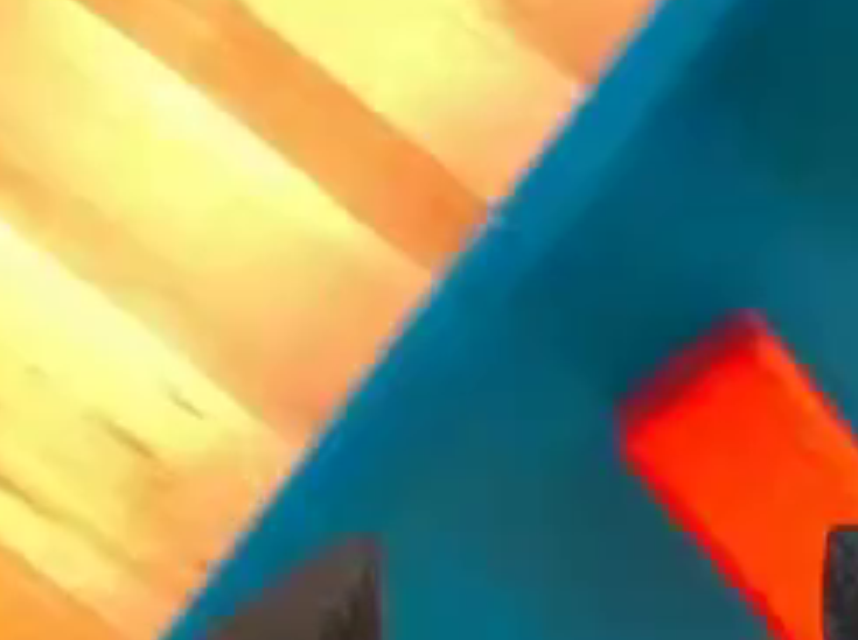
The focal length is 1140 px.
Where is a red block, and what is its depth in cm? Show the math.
Position in the image: (761, 477)
Opposite edges: (712, 558), (853, 437)
Size in pixels = sqrt((853 - 712)**2 + (558 - 437)**2) = 186 px
True size ~ 3.0 cm
Depth = focal length * true size / size in pixels = 1140 * 3.0 / 186 = 18.4 cm
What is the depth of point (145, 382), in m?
0.226
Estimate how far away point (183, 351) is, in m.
0.224
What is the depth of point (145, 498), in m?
0.233
